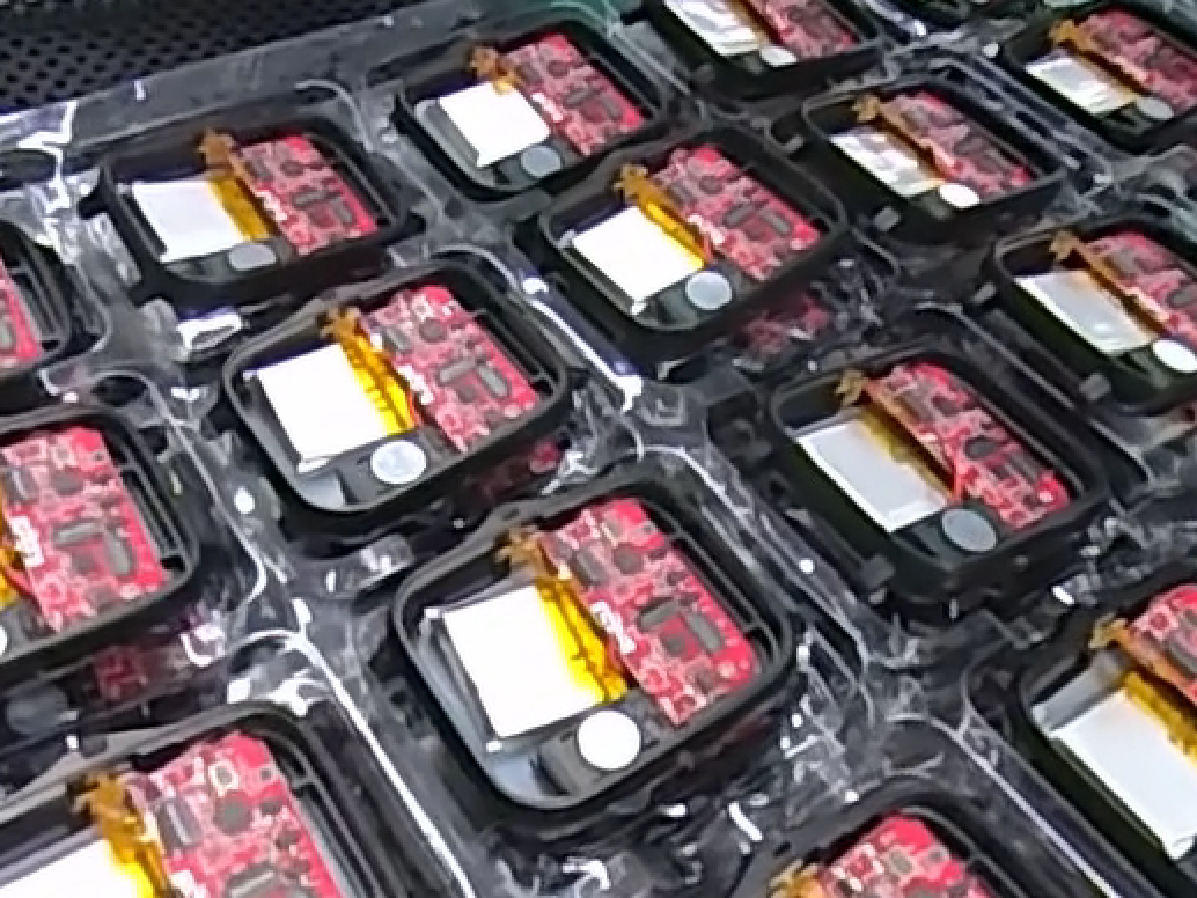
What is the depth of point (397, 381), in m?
0.19
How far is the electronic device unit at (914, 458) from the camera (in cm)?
18.9
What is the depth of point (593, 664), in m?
0.17
